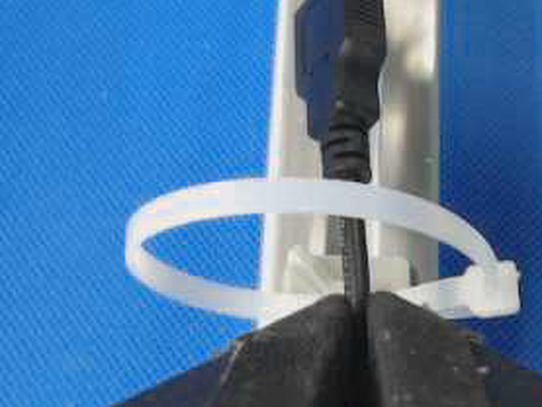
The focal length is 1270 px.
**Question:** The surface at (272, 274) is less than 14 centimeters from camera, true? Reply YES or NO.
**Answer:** NO.

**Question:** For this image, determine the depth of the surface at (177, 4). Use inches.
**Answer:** 10.6 inches, roughly.

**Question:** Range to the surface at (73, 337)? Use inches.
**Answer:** It's roughly 9.3 inches from the lens.

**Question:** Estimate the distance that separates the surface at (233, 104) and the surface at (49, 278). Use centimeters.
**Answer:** Roughly 5.1 centimeters.

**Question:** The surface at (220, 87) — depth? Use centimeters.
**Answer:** Maybe 25.9 centimeters.

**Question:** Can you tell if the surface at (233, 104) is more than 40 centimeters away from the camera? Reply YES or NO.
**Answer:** NO.

